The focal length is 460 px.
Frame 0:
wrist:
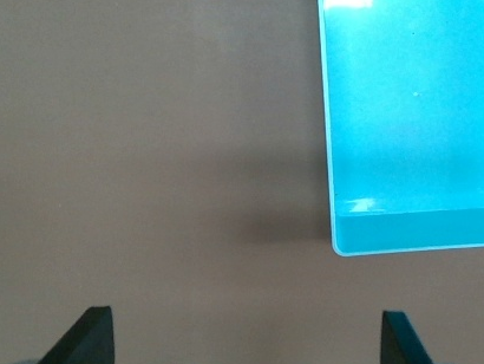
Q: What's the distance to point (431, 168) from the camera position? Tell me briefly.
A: 559 mm.
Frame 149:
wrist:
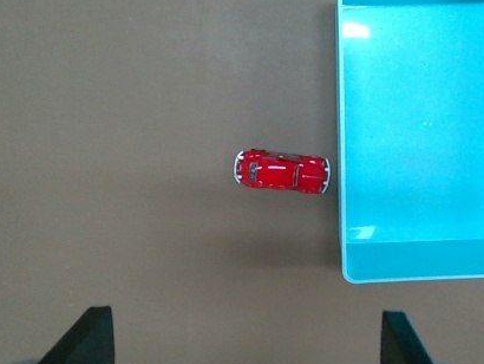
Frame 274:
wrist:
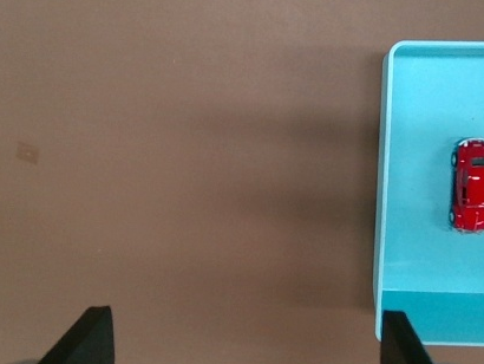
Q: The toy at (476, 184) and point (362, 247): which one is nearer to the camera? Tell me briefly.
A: Should be the toy at (476, 184).
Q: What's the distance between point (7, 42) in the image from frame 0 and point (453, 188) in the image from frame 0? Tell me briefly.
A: The distance is about 587 mm.
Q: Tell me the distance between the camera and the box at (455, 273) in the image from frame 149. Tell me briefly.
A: 486 mm, roughly.
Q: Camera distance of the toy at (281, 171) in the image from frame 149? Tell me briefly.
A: The depth is 529 mm.
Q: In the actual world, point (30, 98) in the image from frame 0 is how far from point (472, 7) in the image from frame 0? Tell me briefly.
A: Roughly 556 mm in a straight line.
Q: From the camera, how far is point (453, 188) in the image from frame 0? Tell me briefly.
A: 562 mm or so.
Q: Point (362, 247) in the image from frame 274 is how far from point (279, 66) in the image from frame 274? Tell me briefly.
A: That's roughly 247 mm.
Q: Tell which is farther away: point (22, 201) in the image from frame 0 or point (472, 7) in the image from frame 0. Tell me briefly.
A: Point (22, 201) in the image from frame 0, I'd say.
